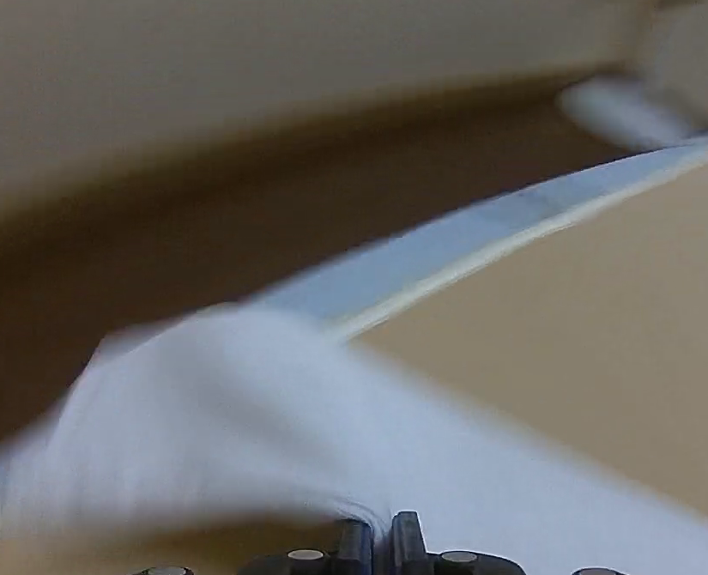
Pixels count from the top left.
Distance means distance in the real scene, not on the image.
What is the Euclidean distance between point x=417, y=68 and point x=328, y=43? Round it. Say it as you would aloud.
twenty-nine centimetres
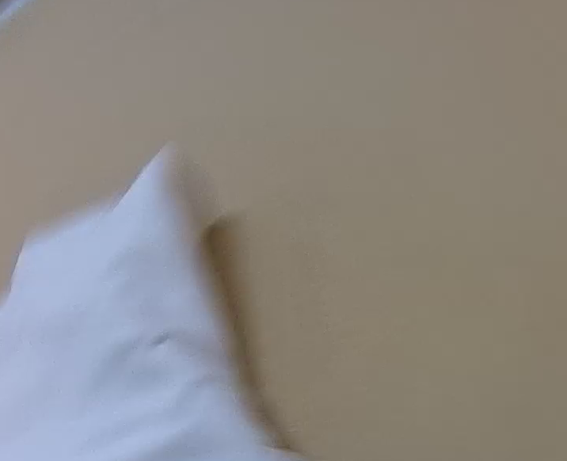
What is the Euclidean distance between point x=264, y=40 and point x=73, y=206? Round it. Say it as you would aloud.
eighteen centimetres
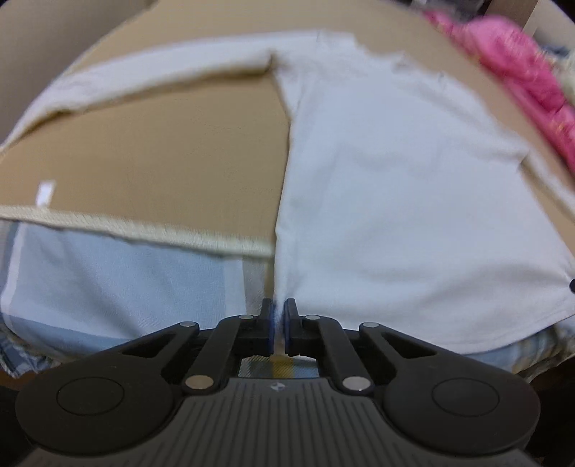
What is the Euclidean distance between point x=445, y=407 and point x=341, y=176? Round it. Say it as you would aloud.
nineteen centimetres
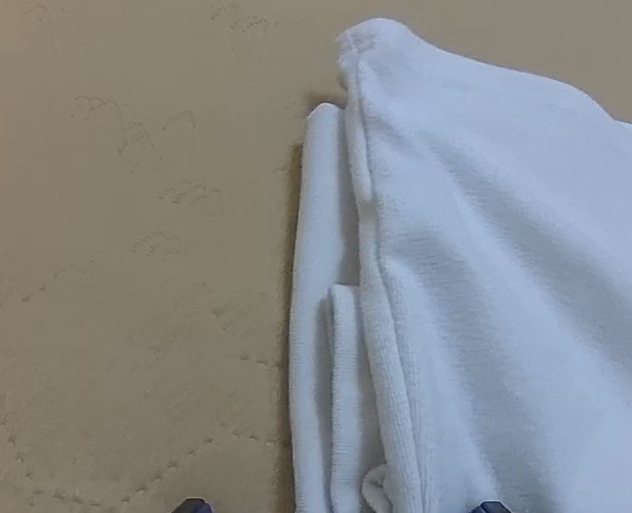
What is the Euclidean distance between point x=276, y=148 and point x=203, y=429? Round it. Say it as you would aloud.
eleven centimetres
